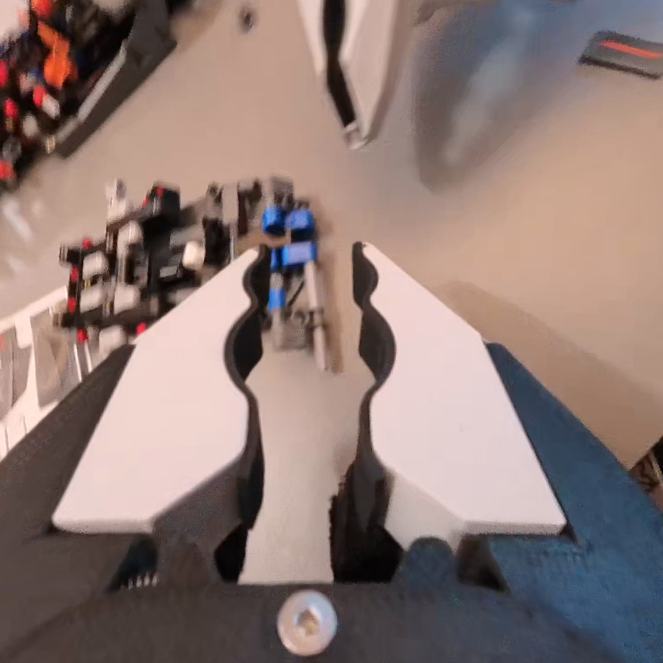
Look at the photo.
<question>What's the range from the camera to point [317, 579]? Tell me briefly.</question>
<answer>The estimated depth of point [317, 579] from the camera is 17.6 centimetres.</answer>
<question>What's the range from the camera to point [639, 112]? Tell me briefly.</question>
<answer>The estimated depth of point [639, 112] from the camera is 19.1 centimetres.</answer>
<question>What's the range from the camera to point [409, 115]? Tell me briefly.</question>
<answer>The estimated depth of point [409, 115] from the camera is 21.9 centimetres.</answer>
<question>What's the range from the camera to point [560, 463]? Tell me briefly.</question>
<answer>The estimated depth of point [560, 463] from the camera is 7.3 centimetres.</answer>
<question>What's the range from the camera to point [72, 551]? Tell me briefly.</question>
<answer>The estimated depth of point [72, 551] from the camera is 6.0 centimetres.</answer>
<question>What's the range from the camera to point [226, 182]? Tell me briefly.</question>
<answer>The estimated depth of point [226, 182] from the camera is 23.6 centimetres.</answer>
